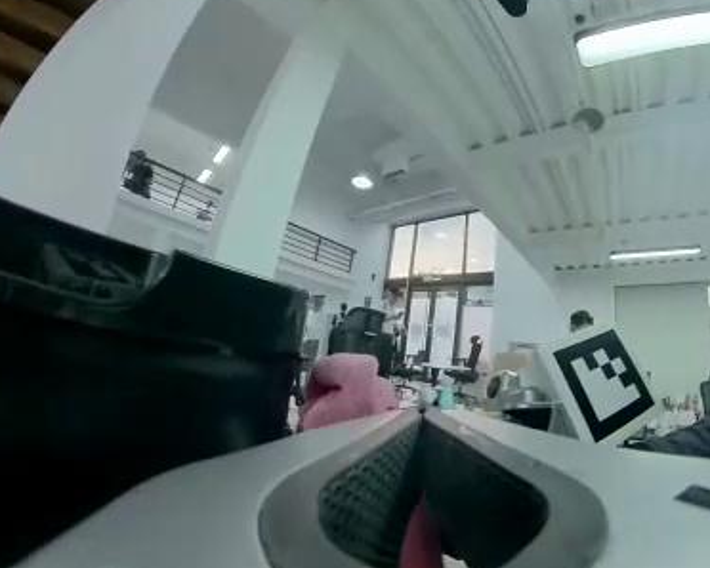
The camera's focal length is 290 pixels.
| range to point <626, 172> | 1.838 meters. |
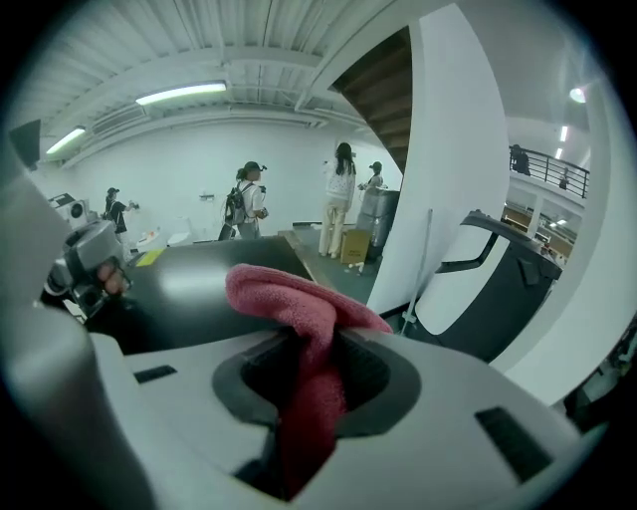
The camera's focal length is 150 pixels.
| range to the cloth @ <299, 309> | 0.091 meters. |
